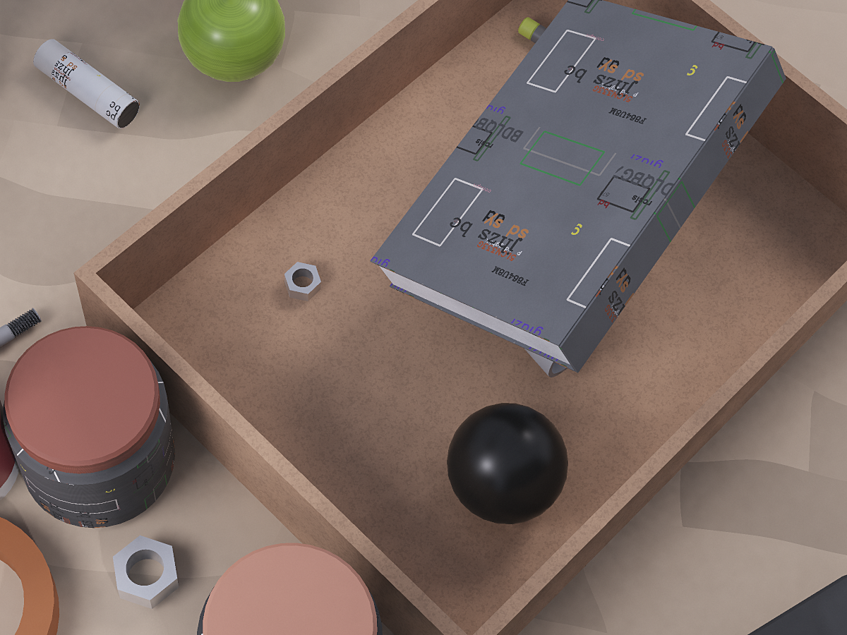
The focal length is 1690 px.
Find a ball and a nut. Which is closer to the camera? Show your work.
Ball: pixel (507, 463), depth ≈ 90.0 cm
Nut: pixel (302, 271), depth ≈ 100.6 cm
Comparison: 90.0 < 100.6
Answer: ball
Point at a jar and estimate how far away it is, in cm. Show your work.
Pixel: (89, 426)
Edges: (15, 456), (167, 396)
Size in the image = √((167 − 15)² + (456 − 396)²) = 163 px
Real size ≈ 8.3 cm
Depth = focal length × real size ÷ size in the image = 1690 × 8.3 ÷ 163 = 86.1 cm
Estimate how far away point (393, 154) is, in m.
1.053
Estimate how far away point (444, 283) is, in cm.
91.1
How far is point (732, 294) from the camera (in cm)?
102.7
